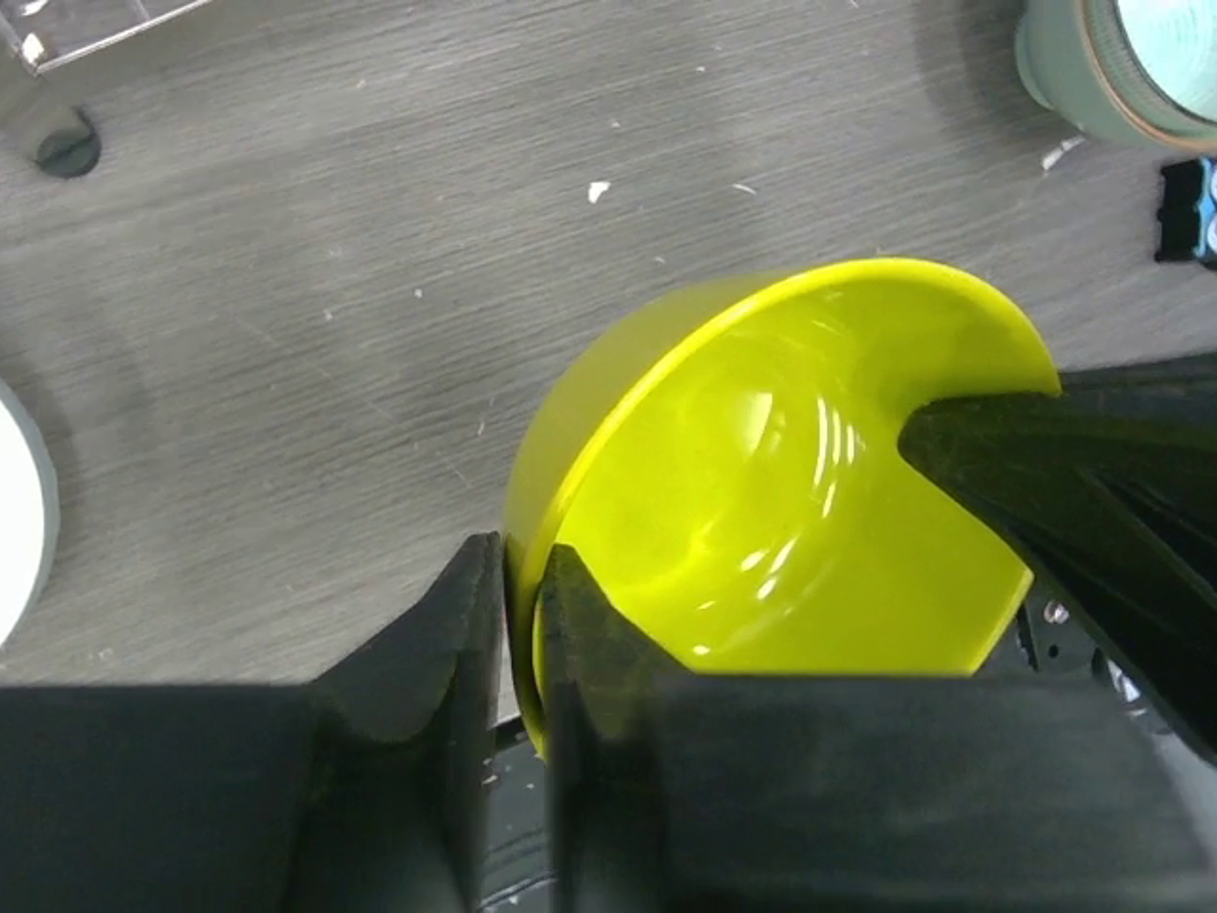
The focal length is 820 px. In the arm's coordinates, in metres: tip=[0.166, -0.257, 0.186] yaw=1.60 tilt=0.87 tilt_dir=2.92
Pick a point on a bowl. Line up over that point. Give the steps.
Bowl: at (778, 550)
Where the gripper would land: (394, 492)
Gap right in the image ≈ 0.070 m
Gap up in the image ≈ -0.005 m
Image right, in the arm's axes = (cos(yaw), sin(yaw)) = (cos(1.60), sin(1.60)) = (-0.029, 1.000)
Image up, in the arm's axes = (-sin(yaw), cos(yaw)) = (-1.000, -0.029)
Move = gap right * image right + gap up * image up = 0.070 * (-0.029, 1.000) + (-0.005) * (-1.000, -0.029) = (0.003, 0.070) m
Goal = tip + move = (0.166, -0.257) + (0.003, 0.070) = (0.169, -0.187) m
Length of the move = sqrt(0.003^2 + 0.070^2) = 0.070 m
Lined up already (within 0.02 m)? 0.070 >= 0.02, so no
